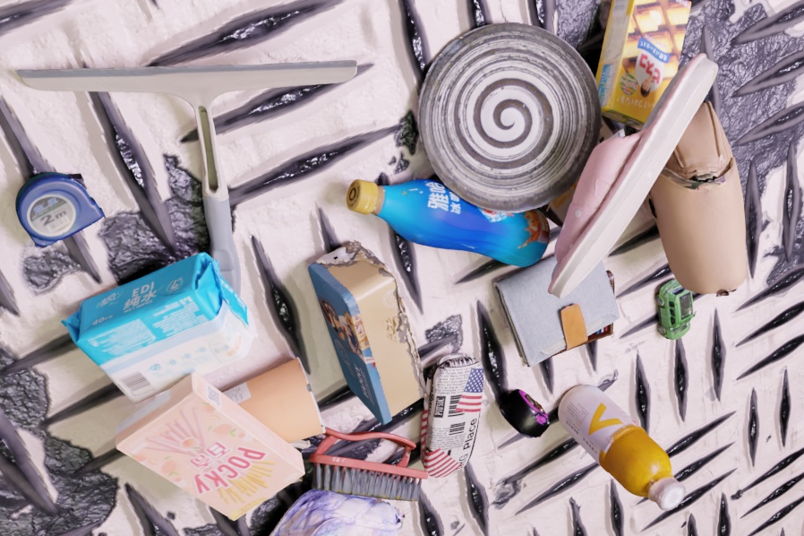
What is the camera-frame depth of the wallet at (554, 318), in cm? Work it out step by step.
Edges: (508, 324), (613, 280)
True size parallel to the image plane ≈ 12.8 cm
Apparent size = √((613 − 508)² + (324 − 280)²) = 114 px
Focal length ≈ 820 px
Depth = focal length × true size / apparent size = 820 × 12.8 / 114 = 92.1 cm
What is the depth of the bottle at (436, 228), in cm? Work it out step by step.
Edges: (347, 190), (548, 246)
True size parallel to the image plane ≈ 20.3 cm
Apparent size = √((548 − 347)² + (246 − 190)²) = 209 px
Depth = focal length × true size / apparent size = 820 × 20.3 / 209 = 79.6 cm
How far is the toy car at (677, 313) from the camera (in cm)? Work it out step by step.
Edges: (671, 278), (677, 339)
True size parallel to the image plane ≈ 7.9 cm
Apparent size = √((677 − 671)² + (339 − 278)²) = 61 px
Depth = focal length × true size / apparent size = 820 × 7.9 / 61 = 106.2 cm
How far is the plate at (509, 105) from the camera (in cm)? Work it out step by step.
Edges: (509, 22), (509, 212)
True size parallel to the image plane ≈ 18.1 cm
Apparent size = 212 − 22 = 190 px
Depth = focal length × true size / apparent size = 820 × 18.1 / 190 = 78.1 cm
